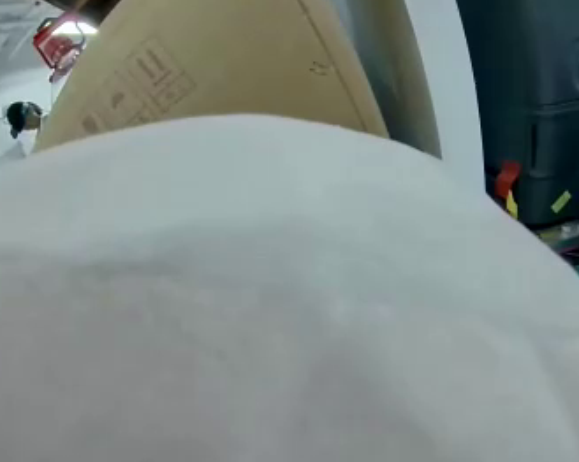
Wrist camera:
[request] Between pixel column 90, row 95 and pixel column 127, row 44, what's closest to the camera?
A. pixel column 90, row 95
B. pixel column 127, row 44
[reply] B
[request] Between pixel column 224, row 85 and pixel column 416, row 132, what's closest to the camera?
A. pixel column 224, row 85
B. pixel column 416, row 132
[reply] A
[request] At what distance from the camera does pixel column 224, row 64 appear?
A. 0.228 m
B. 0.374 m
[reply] A
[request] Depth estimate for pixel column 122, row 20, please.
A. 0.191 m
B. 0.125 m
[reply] A
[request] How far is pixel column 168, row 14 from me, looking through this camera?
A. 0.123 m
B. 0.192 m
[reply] B
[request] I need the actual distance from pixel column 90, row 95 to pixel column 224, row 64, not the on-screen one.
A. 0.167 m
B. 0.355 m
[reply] A
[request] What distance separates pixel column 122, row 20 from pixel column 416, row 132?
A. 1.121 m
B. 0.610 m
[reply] B
